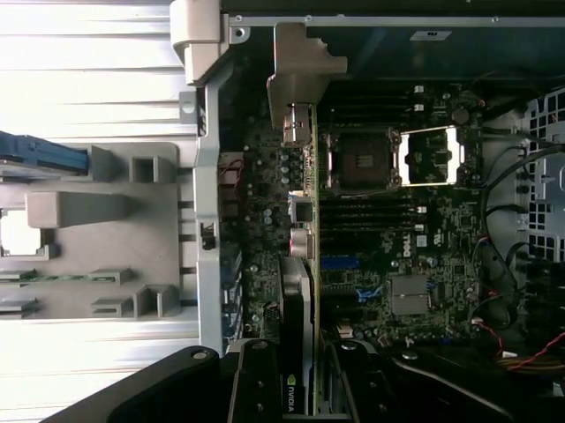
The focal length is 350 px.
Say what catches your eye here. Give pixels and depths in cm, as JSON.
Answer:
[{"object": "gpu", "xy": [299, 292], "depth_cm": 13.5}]

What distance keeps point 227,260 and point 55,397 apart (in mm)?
319

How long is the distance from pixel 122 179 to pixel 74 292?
14.6 centimetres

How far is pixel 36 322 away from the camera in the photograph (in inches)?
16.30

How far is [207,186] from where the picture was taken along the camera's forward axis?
0.815ft

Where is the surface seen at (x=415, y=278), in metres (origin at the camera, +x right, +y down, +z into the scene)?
(0.157, 0.074, 0.407)

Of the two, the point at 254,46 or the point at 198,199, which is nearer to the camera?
the point at 198,199

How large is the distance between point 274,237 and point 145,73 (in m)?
0.247

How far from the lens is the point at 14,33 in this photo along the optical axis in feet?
1.323

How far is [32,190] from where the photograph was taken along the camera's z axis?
0.401 meters

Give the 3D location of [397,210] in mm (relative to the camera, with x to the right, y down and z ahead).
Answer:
(134, -6, 403)

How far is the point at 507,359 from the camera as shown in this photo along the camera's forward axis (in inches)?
14.08

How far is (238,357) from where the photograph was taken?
4.12 inches

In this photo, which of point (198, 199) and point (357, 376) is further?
point (198, 199)

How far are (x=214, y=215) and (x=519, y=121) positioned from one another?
40.2 cm

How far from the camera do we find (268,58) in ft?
1.063

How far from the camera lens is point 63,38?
0.404 meters

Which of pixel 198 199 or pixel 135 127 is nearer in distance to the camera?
pixel 198 199
